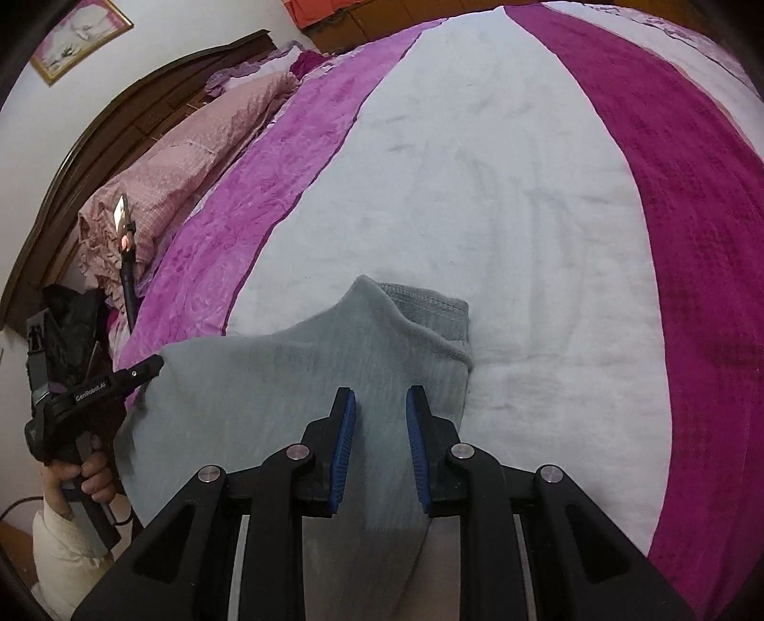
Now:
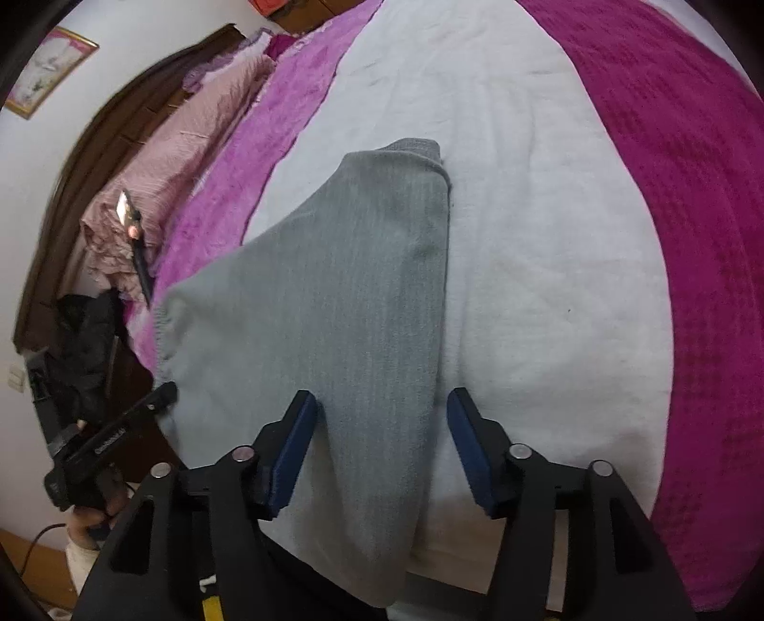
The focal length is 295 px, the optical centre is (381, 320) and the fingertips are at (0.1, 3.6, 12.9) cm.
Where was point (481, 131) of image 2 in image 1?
[517, 283]
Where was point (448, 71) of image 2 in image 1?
[485, 163]
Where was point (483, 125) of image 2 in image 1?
[522, 274]
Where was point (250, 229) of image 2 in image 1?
[237, 306]
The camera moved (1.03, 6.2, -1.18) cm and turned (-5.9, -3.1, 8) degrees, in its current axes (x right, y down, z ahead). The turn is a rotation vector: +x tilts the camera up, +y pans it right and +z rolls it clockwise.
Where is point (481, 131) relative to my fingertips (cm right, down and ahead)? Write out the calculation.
Same point in image 1: (517, 283)
Lens distortion: too large to triangulate
Depth ≈ 12.4 cm
Right of the camera ≈ 5.2 cm
Down from the camera ≈ -9.9 cm
Offset = (right, down, depth) − fingertips = (5.2, -9.9, 12.4) − (0.1, 3.6, 12.9) = (5.1, -13.5, -0.5) cm
Would the fingertips close on that exact spot? no
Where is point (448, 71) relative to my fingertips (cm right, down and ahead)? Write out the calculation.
Same point in image 1: (485, 163)
Lens distortion: too large to triangulate
Depth ≈ 16.2 cm
Right of the camera ≈ 5.1 cm
Down from the camera ≈ -19.2 cm
Offset = (right, down, depth) − fingertips = (5.1, -19.2, 16.2) − (0.1, 3.6, 12.9) = (5.0, -22.8, 3.3) cm
Would the fingertips close on that exact spot? no
